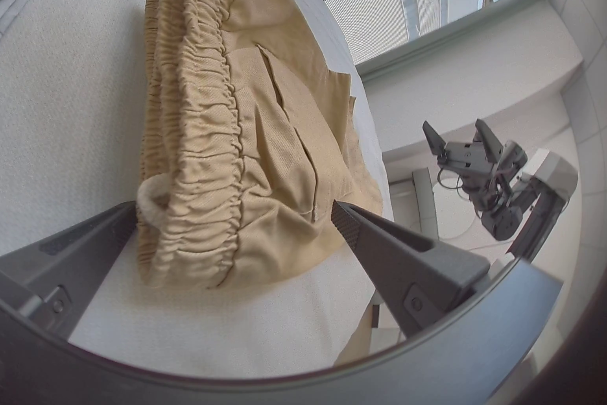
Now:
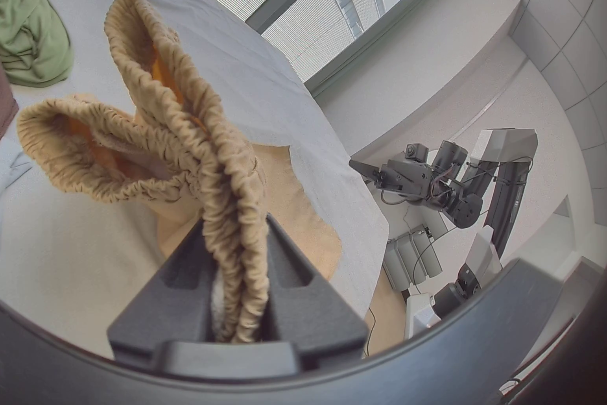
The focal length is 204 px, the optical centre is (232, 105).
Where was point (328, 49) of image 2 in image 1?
[380, 42]
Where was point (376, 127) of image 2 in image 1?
[406, 136]
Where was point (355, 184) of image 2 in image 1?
[380, 178]
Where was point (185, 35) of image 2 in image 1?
out of view
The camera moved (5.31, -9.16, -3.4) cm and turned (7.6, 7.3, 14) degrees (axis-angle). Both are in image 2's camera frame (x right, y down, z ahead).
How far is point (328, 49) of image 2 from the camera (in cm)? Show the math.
In image 1: (380, 42)
Lens distortion: too large to triangulate
Estimated depth ≈ 181.1 cm
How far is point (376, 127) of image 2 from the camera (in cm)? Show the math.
In image 1: (406, 136)
Lens distortion: too large to triangulate
Estimated depth ≈ 167.9 cm
